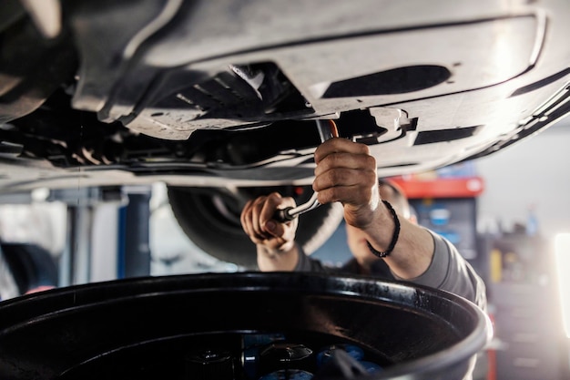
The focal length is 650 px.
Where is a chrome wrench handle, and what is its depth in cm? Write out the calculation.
Pixel: (312, 200)
Endpoints: (291, 220), (332, 121)
Size in the image = sqrt((332 - 291)^2 + (220 - 121)^2) = 107 px
True size: about 14.8 cm
Depth = focal length * true size / size in the image = 650 * 14.8 / 107 = 89.9 cm
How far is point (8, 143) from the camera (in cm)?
93.3
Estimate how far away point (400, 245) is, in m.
1.03
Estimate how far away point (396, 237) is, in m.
1.01
